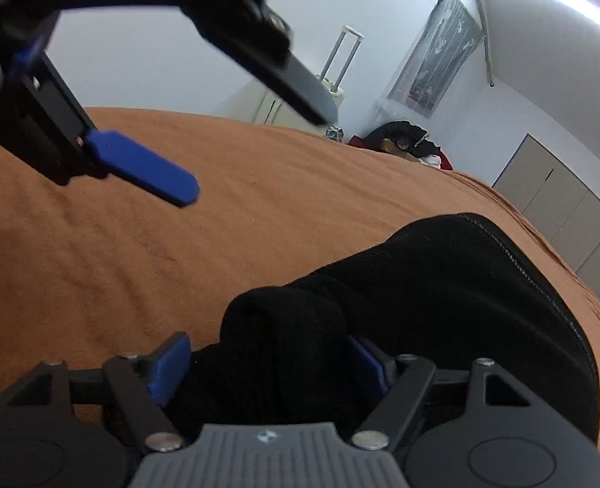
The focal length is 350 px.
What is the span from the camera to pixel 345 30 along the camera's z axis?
5.110 feet

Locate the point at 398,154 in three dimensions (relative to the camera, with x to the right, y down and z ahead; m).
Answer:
(0.732, -0.654, 2.478)

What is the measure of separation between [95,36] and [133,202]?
127.0 centimetres

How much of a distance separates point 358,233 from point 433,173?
601 millimetres

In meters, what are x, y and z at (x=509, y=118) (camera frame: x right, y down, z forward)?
(2.187, -1.306, 3.037)

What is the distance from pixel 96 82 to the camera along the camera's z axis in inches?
46.27

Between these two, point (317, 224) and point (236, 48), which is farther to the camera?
point (317, 224)

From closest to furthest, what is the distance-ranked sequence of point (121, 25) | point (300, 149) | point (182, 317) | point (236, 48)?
1. point (236, 48)
2. point (182, 317)
3. point (300, 149)
4. point (121, 25)

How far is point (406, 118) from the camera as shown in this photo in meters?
2.731

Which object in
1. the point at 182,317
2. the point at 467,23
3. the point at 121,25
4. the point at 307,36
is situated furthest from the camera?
the point at 467,23

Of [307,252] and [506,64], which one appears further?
[506,64]

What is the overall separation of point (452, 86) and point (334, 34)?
5.430 feet

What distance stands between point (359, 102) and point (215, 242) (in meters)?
2.276

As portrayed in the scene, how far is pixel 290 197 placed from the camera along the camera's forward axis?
0.390 m

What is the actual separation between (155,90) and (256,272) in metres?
1.463

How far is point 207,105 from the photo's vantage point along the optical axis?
5.323ft

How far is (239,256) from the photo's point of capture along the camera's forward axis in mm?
274

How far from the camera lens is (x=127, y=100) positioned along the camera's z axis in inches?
52.38

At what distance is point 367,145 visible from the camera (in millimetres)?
2509

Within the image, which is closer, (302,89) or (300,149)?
(302,89)

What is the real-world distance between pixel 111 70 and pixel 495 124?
3.469 m

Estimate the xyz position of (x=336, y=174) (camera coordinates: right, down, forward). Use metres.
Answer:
(0.054, -0.103, 0.517)

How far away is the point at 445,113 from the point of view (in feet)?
10.068
